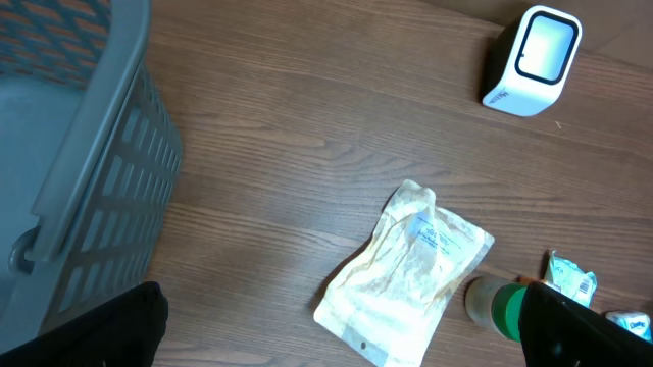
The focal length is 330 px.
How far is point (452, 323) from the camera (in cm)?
44.7
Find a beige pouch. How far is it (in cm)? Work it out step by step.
Pixel: (389, 294)
Endpoints: (365, 250), (444, 307)
Apparent span = √((444 − 365)² + (307 − 250)²) = 97 px
True span ≈ 12.1 cm
Distance = focal length × true span / apparent span = 330 × 12.1 / 97 = 41.2 cm
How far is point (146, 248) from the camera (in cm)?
35.2
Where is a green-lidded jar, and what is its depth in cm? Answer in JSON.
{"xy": [488, 295], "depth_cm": 40.3}
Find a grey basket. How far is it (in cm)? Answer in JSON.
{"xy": [92, 143], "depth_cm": 15.7}
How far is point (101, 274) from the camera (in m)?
0.246
